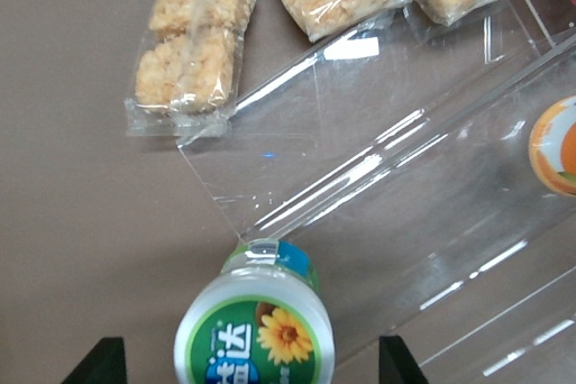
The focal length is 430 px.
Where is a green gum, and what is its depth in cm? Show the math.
Location: (253, 350)
Endpoints: (174, 367), (328, 315)
Size in pixels = √((328 - 174)² + (367 - 315)²) = 163 px
Real size ≈ 5.5 cm
Depth = focal length × real size / size in pixels = 430 × 5.5 / 163 = 14.5 cm
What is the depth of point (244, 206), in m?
0.314
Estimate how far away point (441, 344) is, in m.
0.321
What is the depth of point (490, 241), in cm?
31.4
